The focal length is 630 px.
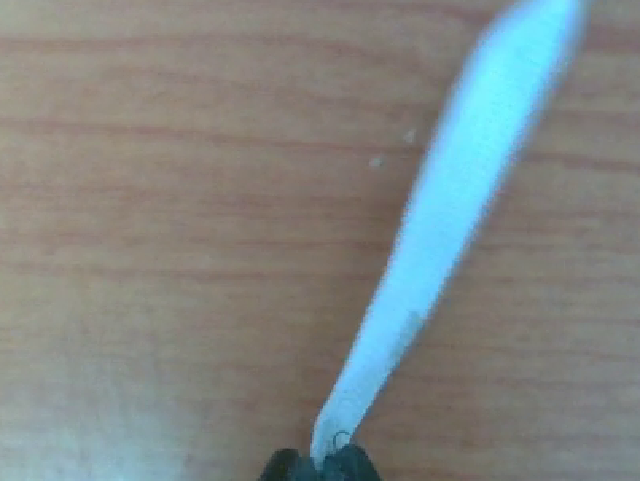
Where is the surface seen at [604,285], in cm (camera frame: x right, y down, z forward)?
(4.3, 0.7, 9.5)

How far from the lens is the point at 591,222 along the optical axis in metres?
0.094

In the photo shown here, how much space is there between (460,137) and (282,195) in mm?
28

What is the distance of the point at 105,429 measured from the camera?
0.099 m

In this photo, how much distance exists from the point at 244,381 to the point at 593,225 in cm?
5.9

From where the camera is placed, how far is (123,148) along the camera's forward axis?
9.7cm

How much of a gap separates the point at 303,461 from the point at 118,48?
67 mm

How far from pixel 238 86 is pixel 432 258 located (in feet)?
0.130

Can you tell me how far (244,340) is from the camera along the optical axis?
0.098 meters

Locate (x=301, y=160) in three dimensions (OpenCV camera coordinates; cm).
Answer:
(-0.3, -1.2, 9.6)

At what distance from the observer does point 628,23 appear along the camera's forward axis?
9.2cm

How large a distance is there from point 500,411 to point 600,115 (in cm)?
4.7

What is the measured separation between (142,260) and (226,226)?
1.4cm

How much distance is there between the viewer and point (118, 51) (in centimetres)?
9.6

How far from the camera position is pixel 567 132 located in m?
0.094

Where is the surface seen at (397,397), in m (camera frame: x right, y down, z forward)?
(0.012, 0.025, 0.097)

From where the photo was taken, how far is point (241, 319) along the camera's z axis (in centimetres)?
9.7

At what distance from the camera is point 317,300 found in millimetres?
97
